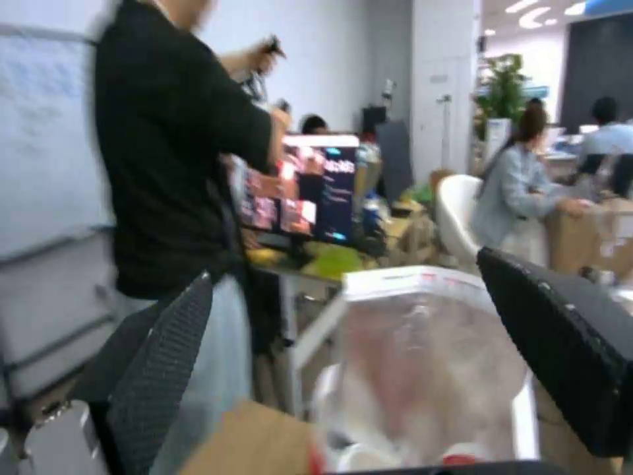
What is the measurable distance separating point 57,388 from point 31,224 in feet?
2.692

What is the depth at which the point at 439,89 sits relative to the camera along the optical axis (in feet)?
13.543

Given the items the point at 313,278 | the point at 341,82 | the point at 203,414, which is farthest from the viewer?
the point at 341,82

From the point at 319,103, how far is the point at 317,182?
2.812m

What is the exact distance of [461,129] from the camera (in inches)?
161.53

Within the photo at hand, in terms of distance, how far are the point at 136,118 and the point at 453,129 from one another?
4.132m

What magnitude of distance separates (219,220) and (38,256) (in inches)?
70.90

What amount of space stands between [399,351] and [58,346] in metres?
2.481

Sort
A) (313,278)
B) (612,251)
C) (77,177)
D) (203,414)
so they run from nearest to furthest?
(203,414)
(313,278)
(612,251)
(77,177)

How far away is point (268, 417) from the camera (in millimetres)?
695

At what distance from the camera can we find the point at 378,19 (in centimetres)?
477.2

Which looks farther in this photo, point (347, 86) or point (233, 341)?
point (347, 86)

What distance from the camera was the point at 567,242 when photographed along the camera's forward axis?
5.968 feet

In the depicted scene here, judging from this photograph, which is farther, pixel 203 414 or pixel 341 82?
pixel 341 82

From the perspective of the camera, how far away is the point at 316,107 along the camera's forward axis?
391.0 cm

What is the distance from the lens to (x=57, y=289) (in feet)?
6.916

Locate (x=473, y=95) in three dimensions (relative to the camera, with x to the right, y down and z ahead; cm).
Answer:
(202.8, -142.6, 413.4)

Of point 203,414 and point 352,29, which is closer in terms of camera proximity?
point 203,414

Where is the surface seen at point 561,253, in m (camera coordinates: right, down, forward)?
(1.401, 0.043, 1.836)

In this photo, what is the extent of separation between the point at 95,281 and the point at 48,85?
985 millimetres

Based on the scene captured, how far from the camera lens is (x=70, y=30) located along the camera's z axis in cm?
194.9

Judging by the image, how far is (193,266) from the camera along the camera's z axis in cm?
87.2

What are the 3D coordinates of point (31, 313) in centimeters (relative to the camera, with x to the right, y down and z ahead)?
(-176.4, 32.3, 200.1)
